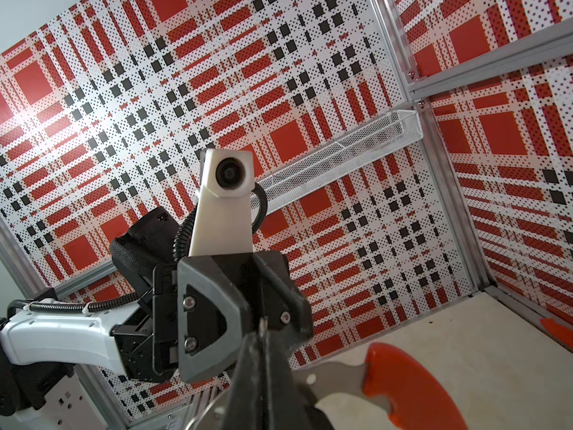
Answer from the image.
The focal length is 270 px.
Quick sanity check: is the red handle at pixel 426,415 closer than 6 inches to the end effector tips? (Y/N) Y
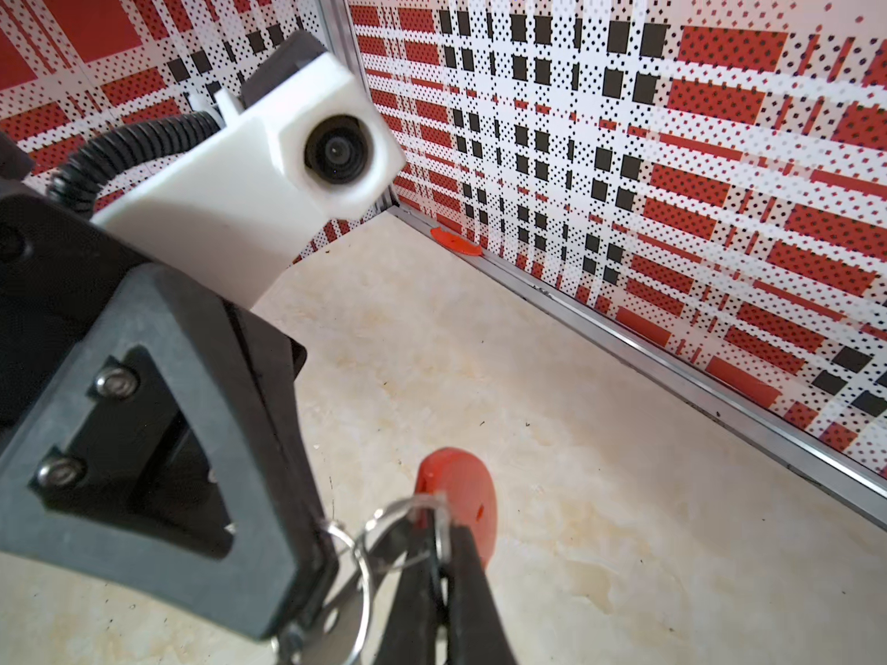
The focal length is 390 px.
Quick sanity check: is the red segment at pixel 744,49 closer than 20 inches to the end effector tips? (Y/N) Y
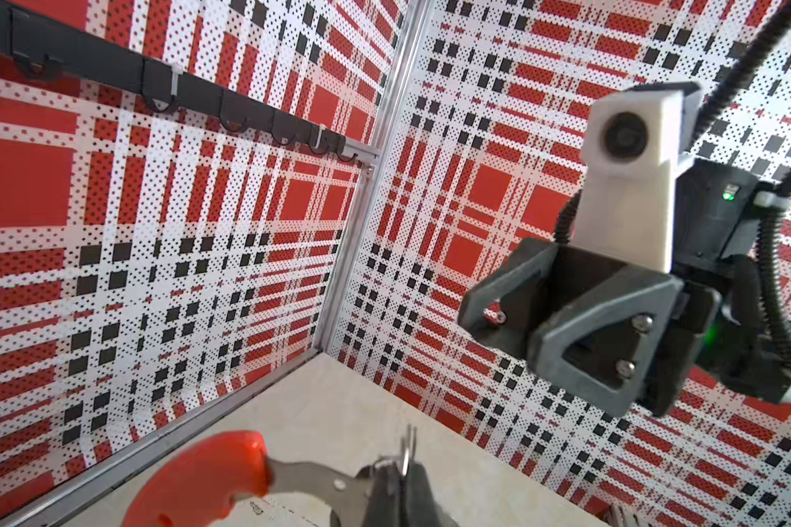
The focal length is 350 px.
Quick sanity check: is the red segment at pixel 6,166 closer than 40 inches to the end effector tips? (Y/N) Y
